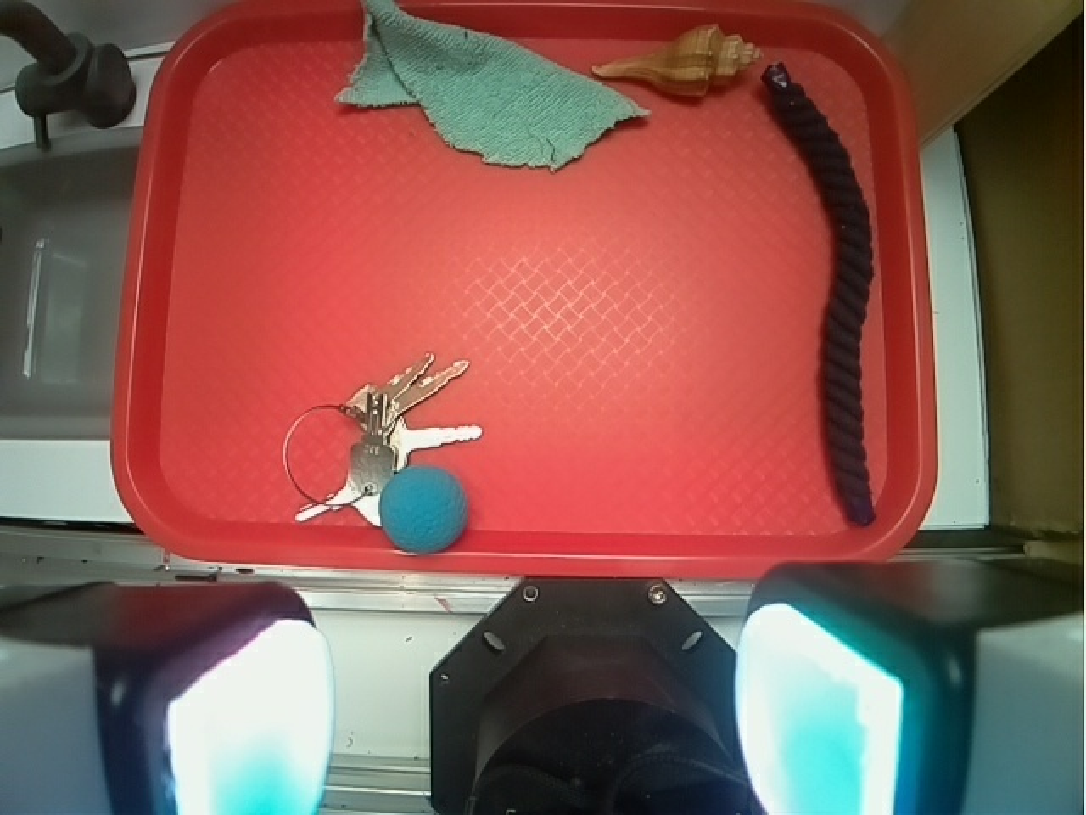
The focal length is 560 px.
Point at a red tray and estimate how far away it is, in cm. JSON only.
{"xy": [645, 340], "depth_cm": 30.2}
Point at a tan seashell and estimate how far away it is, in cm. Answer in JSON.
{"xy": [686, 67], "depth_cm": 30.0}
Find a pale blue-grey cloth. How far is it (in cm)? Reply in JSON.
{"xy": [484, 94], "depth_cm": 31.0}
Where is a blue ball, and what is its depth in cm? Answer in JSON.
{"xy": [426, 508], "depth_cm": 26.9}
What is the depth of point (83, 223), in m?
0.325
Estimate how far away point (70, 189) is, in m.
0.326
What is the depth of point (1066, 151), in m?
0.241
